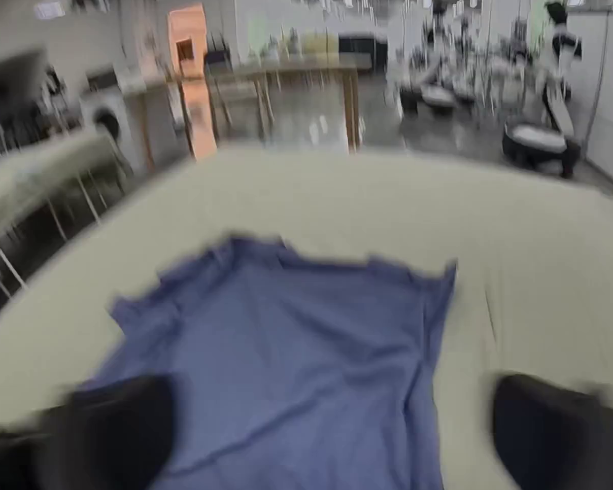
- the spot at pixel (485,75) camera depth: 317.1 centimeters.
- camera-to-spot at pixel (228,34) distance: 525.5 centimeters.
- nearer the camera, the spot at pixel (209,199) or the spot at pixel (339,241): The spot at pixel (339,241).
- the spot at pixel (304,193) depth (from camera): 68.6 centimeters.
